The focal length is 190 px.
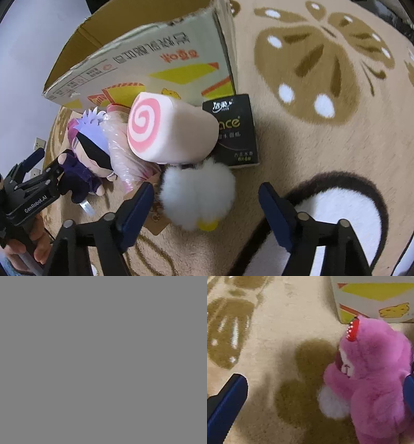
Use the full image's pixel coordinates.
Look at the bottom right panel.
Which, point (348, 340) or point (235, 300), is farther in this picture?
point (235, 300)

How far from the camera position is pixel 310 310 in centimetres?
19.5

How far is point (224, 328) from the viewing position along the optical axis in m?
0.222

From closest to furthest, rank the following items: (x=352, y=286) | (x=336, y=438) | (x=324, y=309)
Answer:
(x=352, y=286), (x=336, y=438), (x=324, y=309)

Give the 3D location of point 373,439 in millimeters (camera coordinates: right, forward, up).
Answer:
(41, 117, -57)

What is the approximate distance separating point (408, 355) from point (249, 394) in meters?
0.146

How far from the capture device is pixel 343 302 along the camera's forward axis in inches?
5.69

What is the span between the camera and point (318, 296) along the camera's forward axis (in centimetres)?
19.9

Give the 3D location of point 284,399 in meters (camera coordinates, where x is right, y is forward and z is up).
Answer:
(-0.024, 0.169, -0.036)

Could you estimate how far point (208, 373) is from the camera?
0.208 meters

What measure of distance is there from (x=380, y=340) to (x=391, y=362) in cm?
1.7

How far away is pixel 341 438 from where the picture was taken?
148 millimetres

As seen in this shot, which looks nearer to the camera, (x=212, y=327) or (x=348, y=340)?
(x=348, y=340)

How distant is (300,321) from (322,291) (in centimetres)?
4.4

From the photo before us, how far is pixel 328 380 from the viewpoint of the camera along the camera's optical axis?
0.520 ft

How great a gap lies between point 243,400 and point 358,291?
0.106 m

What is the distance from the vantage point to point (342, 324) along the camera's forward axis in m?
0.184
